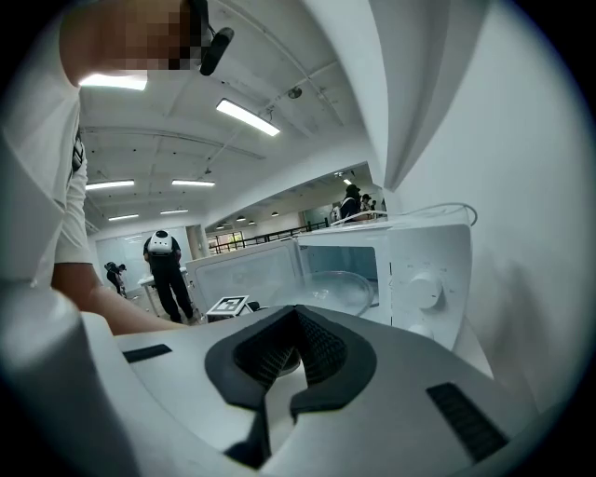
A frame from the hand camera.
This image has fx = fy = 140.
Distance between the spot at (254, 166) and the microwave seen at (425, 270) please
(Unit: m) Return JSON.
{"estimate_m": 4.96}
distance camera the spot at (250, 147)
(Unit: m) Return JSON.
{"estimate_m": 3.41}
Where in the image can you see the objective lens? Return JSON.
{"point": null}
